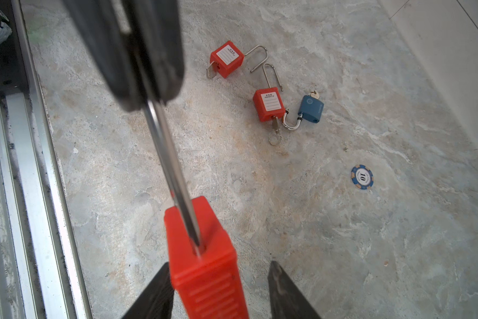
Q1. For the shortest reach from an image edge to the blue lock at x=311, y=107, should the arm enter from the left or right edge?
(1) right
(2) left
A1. 1

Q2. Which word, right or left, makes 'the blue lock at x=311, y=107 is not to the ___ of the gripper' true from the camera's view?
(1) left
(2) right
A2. 1

